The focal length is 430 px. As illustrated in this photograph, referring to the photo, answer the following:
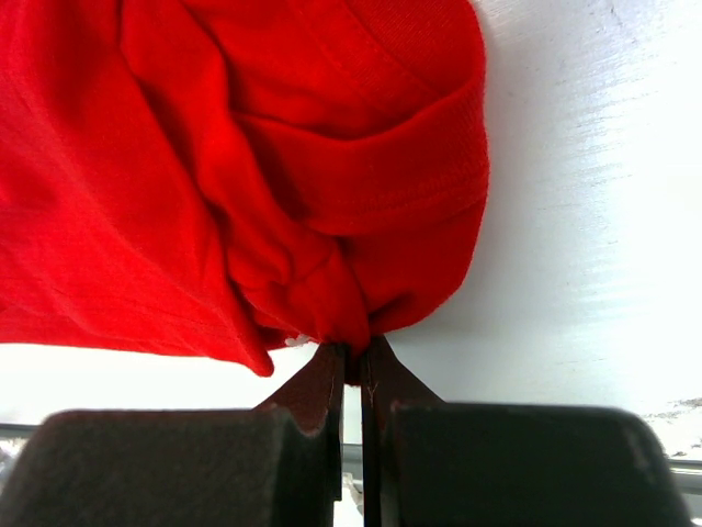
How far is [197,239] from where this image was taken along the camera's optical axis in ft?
0.380

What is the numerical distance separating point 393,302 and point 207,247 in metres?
0.053

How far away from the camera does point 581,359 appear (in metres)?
0.126

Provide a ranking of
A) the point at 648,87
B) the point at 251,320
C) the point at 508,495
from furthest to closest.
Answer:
1. the point at 251,320
2. the point at 648,87
3. the point at 508,495

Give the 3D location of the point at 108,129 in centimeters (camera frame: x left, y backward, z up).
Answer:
(6.1, -10.4, 3.2)

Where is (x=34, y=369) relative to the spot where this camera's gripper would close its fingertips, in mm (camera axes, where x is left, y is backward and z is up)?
(215, -135, -48)

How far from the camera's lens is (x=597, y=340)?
0.120m

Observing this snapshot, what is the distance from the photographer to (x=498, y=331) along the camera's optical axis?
5.10 inches

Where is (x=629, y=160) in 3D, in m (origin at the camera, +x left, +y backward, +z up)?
(-0.056, -0.089, 0.021)

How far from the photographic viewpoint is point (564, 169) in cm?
9.5

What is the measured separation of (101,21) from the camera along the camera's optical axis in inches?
3.73

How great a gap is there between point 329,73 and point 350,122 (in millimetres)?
11

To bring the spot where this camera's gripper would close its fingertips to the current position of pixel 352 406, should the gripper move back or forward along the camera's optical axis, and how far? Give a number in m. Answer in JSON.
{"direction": "forward", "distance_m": 0.028}

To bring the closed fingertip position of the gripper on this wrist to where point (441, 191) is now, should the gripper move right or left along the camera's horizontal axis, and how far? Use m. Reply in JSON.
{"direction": "right", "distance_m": 0.020}

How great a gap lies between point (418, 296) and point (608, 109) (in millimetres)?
60

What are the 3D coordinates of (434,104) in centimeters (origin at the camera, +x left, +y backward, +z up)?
(-1.5, -8.7, 3.2)

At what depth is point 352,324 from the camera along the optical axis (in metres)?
0.119

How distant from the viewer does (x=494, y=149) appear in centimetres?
9.7

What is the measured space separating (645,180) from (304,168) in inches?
2.90

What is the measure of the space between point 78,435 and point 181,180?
0.087m

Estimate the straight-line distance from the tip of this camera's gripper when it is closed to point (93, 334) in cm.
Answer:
10.7

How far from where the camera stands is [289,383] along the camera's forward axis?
9.3cm

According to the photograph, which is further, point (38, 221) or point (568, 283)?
point (38, 221)

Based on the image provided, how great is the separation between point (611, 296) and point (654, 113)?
0.047m

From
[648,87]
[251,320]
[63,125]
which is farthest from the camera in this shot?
[251,320]
